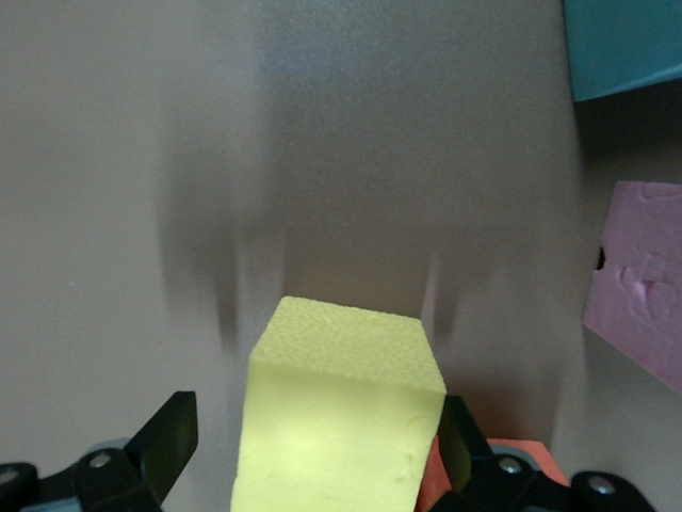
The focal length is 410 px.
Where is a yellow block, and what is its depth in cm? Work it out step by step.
Pixel: (346, 388)
Edges: (245, 402), (435, 426)
Apparent size = √((435 − 245)² + (426 − 402)²) = 192 px
Actual size ≈ 5.7 cm
Depth = focal length × actual size ÷ apparent size = 410 × 5.7 ÷ 192 = 12.2 cm
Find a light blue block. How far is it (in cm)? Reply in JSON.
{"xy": [623, 42], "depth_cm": 12.4}
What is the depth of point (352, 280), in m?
0.175
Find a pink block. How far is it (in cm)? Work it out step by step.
Pixel: (633, 309)
Edges: (632, 181), (632, 358)
Apparent size = 358 − 181 = 177 px
Actual size ≈ 6.5 cm
Depth = focal length × actual size ÷ apparent size = 410 × 6.5 ÷ 177 = 15.1 cm
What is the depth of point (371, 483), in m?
0.128
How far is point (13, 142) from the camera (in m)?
0.167
